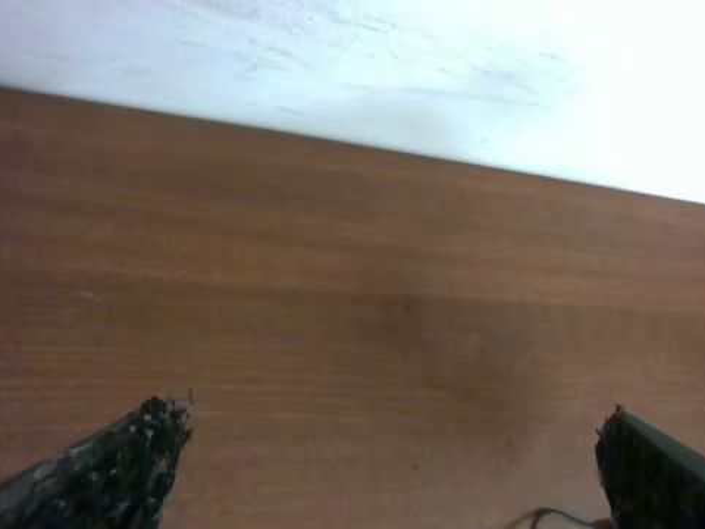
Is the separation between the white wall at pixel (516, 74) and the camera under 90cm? yep
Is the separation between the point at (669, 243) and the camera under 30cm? nope
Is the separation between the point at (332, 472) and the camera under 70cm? yep
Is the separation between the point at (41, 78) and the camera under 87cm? yep
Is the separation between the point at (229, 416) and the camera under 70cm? yep
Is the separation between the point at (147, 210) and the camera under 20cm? nope
